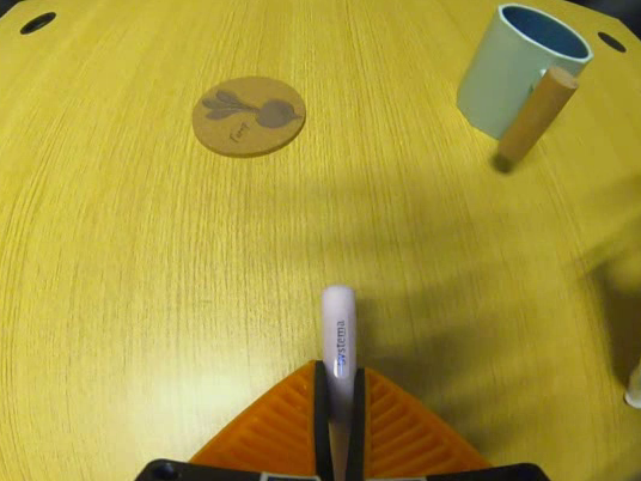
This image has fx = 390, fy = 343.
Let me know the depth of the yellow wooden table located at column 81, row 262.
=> 7.7 inches
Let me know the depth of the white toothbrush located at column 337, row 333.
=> 5.7 inches
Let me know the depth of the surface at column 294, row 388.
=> 5.1 inches
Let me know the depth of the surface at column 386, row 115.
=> 9.9 inches
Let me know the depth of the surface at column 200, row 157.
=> 8.9 inches
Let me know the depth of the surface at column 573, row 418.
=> 6.7 inches
